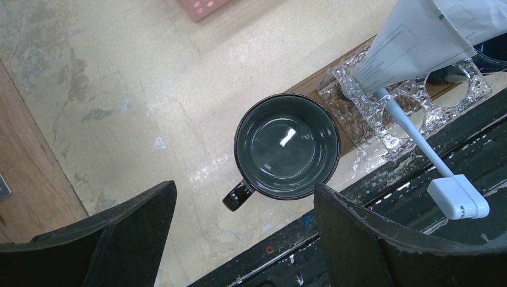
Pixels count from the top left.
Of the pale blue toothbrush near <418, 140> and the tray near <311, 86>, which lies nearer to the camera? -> The pale blue toothbrush
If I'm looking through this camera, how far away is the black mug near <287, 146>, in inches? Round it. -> 12in
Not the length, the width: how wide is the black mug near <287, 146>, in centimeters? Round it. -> 9cm
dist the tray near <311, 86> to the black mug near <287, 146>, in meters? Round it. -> 0.08m
